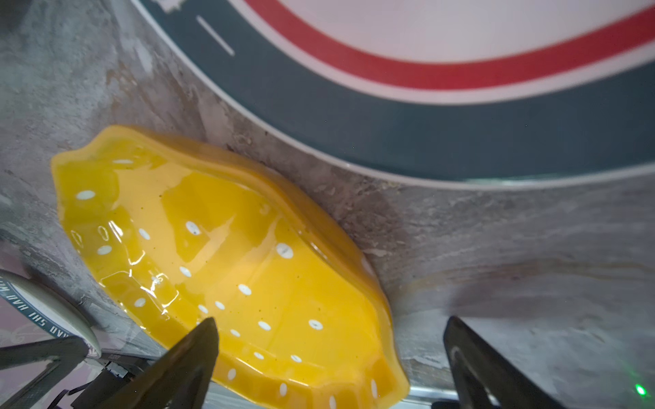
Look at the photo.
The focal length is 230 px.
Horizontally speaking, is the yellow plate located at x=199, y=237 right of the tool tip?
no
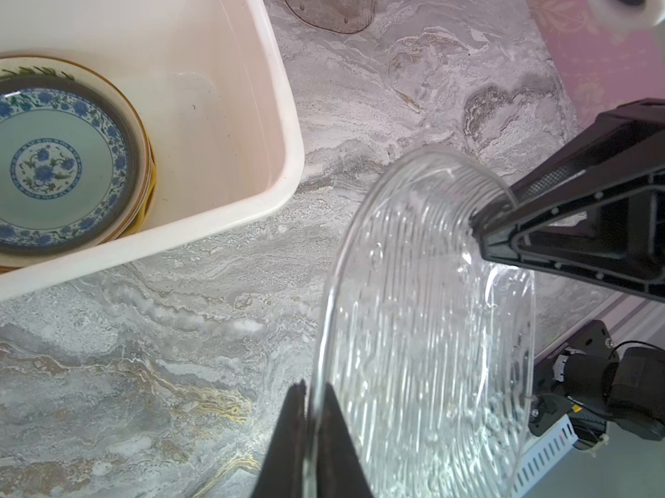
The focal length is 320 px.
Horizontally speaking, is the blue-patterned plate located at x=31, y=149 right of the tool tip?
no
